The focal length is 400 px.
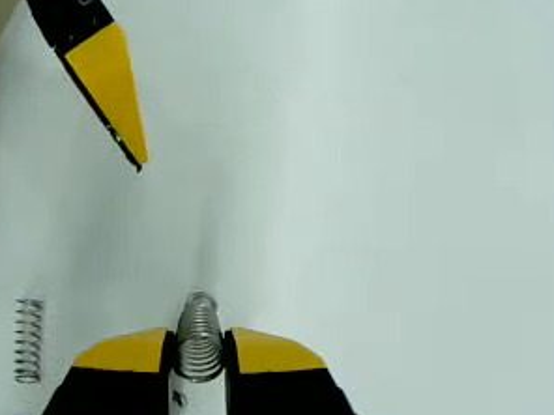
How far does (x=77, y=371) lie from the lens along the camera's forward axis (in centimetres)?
7.6

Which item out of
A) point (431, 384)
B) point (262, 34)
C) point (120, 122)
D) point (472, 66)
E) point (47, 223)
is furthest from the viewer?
point (472, 66)

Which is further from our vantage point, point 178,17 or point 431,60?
point 431,60

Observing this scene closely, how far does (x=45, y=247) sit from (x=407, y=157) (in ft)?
0.763

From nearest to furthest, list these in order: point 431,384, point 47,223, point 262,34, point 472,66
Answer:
1. point 47,223
2. point 431,384
3. point 262,34
4. point 472,66

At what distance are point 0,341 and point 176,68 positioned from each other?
0.688 feet

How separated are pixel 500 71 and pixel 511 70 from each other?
0.016 m

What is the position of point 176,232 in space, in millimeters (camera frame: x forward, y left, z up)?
(219, 56, -15)

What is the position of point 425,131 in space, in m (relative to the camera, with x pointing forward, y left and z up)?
(0.256, -0.104, 0.048)

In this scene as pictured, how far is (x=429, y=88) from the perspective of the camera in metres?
0.263

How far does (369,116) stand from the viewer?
25.1cm

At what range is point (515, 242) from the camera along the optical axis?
253 mm

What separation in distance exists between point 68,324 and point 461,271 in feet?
0.805

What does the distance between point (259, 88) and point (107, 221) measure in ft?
0.409

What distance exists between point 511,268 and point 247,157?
0.676ft

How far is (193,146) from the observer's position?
0.751 feet

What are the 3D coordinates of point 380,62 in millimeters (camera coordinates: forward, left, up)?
(261, -77, 99)

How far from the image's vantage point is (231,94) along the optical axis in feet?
0.782

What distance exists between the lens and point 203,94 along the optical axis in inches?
9.27

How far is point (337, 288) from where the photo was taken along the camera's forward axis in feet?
0.747

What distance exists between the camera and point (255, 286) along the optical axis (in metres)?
0.220

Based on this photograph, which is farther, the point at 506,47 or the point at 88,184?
the point at 506,47

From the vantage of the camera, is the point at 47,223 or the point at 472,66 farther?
the point at 472,66
